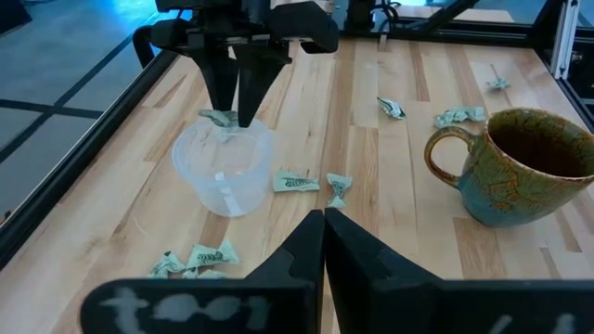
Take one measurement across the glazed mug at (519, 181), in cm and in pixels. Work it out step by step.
Real size ≈ 11.4 cm
Edge pixels: (499, 112), (530, 220)
Size in pixels = √((530 − 499)² + (220 − 112)²) = 112 px
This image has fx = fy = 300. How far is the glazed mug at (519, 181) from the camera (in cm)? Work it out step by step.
Depth = focal length × real size / size in pixels = 300 × 11.4 / 112 = 30.5 cm
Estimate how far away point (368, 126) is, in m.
0.462
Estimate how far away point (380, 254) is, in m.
0.070
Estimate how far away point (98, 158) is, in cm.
42.3
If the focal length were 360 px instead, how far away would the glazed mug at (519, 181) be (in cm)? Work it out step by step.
Depth = focal length × real size / size in pixels = 360 × 11.4 / 112 = 36.6 cm
